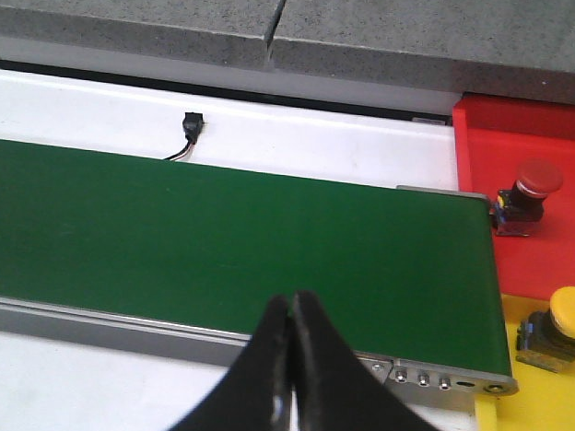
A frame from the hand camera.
(1) How far away from the viewer does the green belt @ column 227, row 245 sit? No need to be exact.
Solution: 34 cm
(2) For this image, determine the depth of the red tray @ column 534, row 144. No need to be exact.
Solution: 50 cm
(3) What's the distance from my viewpoint to pixel column 460, row 47? No need to be exact.
Solution: 46 cm
(4) What depth does the camera see pixel column 140, row 330 at? No need to be exact.
Solution: 32 cm
